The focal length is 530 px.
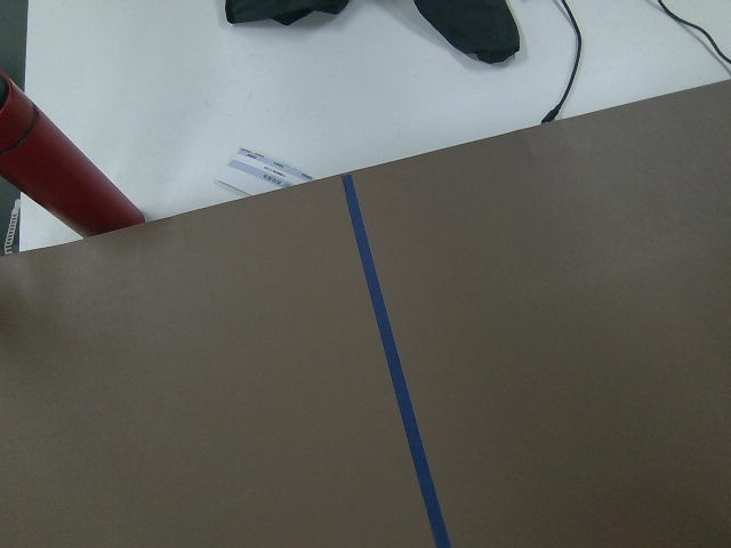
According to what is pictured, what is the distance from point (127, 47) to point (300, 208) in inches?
17.51

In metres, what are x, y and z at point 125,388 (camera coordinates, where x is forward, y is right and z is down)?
(0.436, -0.198, 0.093)

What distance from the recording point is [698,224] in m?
0.445

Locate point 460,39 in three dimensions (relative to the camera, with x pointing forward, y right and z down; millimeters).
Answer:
(664, 119, -297)

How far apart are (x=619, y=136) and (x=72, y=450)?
540 mm

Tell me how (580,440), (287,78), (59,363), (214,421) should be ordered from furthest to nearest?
(287,78) → (59,363) → (214,421) → (580,440)

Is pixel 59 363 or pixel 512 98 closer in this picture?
pixel 59 363

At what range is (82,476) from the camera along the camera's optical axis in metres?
0.413

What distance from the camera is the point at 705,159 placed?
46.7 cm

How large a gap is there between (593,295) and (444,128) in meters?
0.288

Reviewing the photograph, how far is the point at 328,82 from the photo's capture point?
673 millimetres

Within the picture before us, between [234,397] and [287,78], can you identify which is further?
[287,78]

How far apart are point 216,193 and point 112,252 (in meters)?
0.163

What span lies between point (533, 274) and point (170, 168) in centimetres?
44.3

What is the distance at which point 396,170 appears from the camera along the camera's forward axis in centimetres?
48.9

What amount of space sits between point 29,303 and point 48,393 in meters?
0.088

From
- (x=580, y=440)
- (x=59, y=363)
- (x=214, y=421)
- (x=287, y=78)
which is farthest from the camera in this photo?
(x=287, y=78)

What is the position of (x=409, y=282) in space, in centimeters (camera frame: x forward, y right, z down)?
(44.8, 3.7, 0.5)

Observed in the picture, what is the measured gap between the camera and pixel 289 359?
43.3cm

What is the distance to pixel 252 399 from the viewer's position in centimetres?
42.4

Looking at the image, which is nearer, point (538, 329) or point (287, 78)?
point (538, 329)

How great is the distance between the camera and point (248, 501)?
1.300 feet

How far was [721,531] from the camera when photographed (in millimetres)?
362
